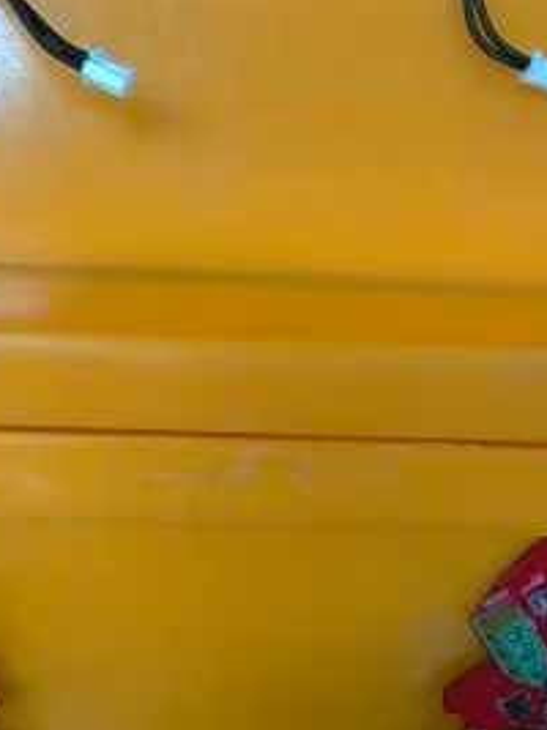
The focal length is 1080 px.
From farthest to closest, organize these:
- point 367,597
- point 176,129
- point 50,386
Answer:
1. point 367,597
2. point 176,129
3. point 50,386

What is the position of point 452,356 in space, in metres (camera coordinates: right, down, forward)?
(0.028, -0.001, 0.177)

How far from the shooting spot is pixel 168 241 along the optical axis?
0.758 ft

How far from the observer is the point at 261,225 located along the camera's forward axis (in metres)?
0.233

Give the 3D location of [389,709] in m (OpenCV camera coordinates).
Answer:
(0.028, 0.083, 0.255)

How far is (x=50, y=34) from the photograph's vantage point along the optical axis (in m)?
0.213

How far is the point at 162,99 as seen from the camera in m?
0.227

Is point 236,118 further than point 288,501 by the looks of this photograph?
Yes

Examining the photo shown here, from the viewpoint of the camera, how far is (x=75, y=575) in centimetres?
23.9

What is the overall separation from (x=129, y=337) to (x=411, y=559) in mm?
108

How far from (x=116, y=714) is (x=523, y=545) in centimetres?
10.4

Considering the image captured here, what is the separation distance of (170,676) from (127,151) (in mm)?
118

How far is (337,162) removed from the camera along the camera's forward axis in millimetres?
234

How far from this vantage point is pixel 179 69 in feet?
0.743

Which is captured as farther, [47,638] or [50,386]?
[47,638]

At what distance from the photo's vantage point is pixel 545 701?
0.831ft

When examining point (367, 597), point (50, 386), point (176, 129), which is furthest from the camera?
point (367, 597)

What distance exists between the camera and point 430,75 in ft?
0.769

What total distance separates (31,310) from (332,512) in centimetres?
6.3

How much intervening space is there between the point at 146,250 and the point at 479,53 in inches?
3.08

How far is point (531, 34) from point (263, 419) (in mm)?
110

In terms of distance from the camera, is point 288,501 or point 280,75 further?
point 280,75

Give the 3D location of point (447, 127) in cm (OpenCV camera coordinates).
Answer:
(3.5, -4.8, 23.6)
